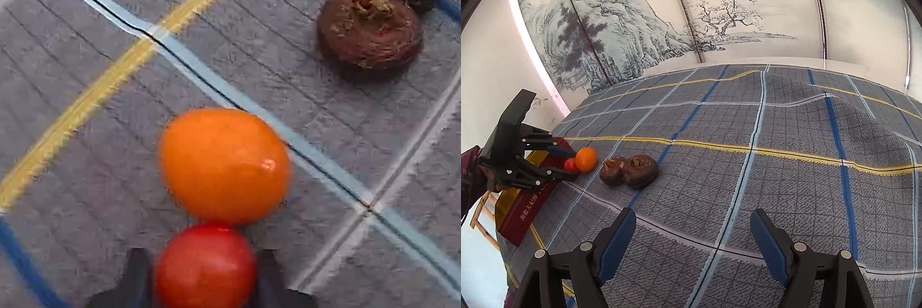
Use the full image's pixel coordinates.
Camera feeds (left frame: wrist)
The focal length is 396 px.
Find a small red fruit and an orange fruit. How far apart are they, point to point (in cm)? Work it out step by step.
Small red fruit: at (205, 276), depth ~ 10.3 cm
Orange fruit: at (224, 164), depth ~ 10.9 cm
Offset across the image ~ 3.0 cm
Depth offset = 10.9 - 10.3 = 0.6 cm
Total distance = sqrt(offset across the image**2 + depth offset**2) = sqrt(3.0**2 + 0.6**2) = 3.1 cm
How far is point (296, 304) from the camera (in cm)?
9.1
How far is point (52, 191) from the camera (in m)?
0.151
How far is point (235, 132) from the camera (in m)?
0.113
